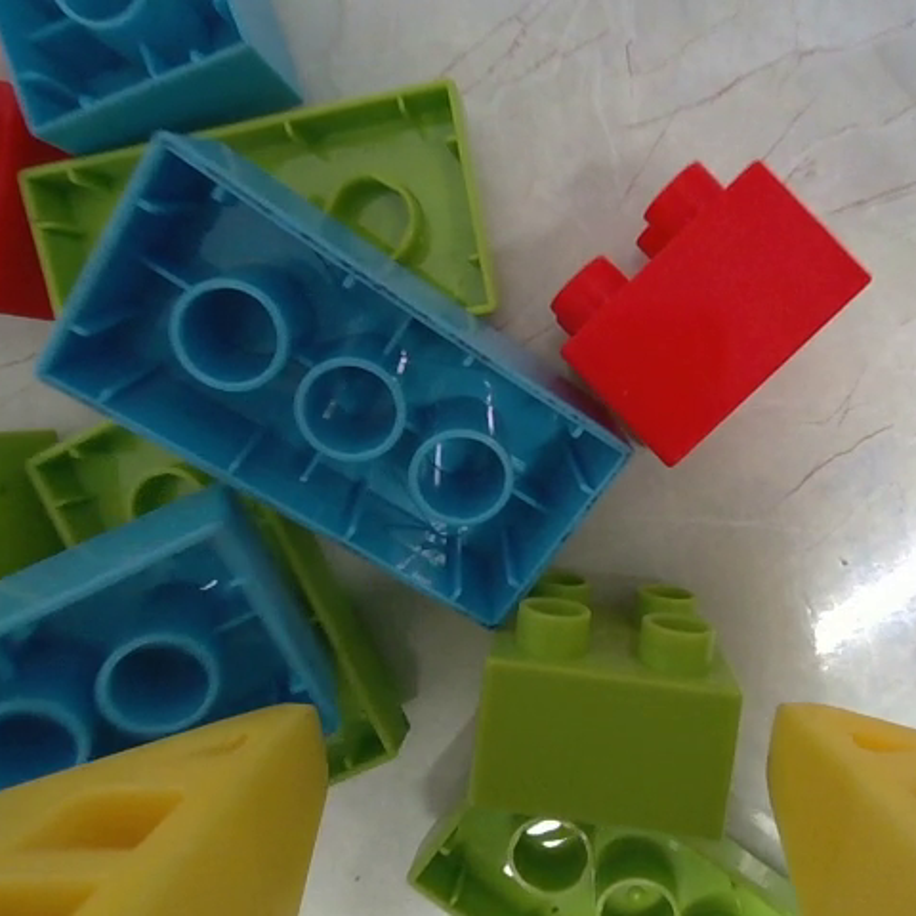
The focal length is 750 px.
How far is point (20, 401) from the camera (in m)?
0.12
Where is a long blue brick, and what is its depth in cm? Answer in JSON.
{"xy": [325, 401], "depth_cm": 9.1}
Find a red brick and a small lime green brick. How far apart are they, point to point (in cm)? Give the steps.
Red brick: at (714, 308), depth ≈ 8.7 cm
Small lime green brick: at (609, 708), depth ≈ 8.9 cm
Offset in the image plane ≈ 4.9 cm
Depth offset = 8.9 - 8.7 = 0.2 cm
Distance = √(offset in the image plane² + depth offset²) = √(4.9² + 0.2²) = 4.9 cm
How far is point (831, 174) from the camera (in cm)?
11.2
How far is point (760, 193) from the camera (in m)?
0.09
